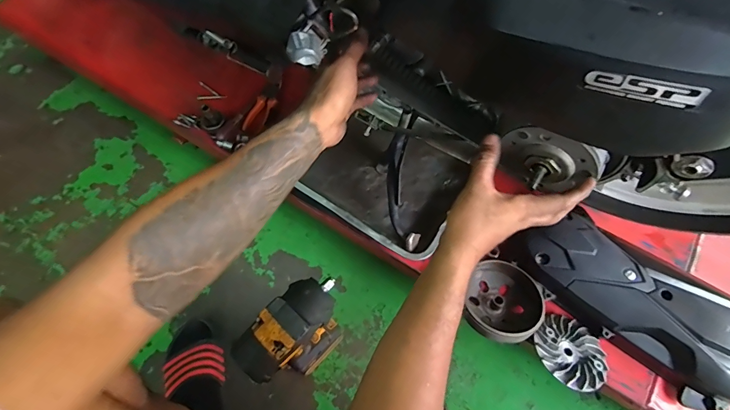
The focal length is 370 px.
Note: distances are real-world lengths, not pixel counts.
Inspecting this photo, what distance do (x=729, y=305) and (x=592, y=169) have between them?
1.190 ft

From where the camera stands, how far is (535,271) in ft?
2.02

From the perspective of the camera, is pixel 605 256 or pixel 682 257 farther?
pixel 682 257

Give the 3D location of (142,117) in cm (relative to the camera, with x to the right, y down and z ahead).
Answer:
(-65.2, -25.7, 108.0)

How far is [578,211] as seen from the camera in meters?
0.64

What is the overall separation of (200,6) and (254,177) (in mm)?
403

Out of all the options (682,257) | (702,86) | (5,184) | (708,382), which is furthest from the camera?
(5,184)

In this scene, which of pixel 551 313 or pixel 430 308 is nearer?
pixel 430 308

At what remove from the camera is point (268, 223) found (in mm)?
864

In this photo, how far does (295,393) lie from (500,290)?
1.443 feet

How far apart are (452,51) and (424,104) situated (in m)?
0.26

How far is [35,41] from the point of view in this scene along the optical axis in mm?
1105

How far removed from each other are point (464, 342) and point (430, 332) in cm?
43.6

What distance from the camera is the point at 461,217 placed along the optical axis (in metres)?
0.38

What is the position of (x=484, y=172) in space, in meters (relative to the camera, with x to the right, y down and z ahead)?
(0.123, -0.034, 0.381)

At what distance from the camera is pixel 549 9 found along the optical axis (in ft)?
0.77

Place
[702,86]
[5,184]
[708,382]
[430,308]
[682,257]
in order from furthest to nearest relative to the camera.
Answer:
[5,184], [682,257], [708,382], [430,308], [702,86]

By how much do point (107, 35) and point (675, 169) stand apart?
136.3cm

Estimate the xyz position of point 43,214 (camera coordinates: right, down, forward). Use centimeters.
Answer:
(-81.2, 2.4, 92.9)

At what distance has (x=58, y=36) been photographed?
1088 mm

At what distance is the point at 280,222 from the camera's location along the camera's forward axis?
874 mm

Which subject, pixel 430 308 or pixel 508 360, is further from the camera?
pixel 508 360

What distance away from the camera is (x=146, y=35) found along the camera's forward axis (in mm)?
1043
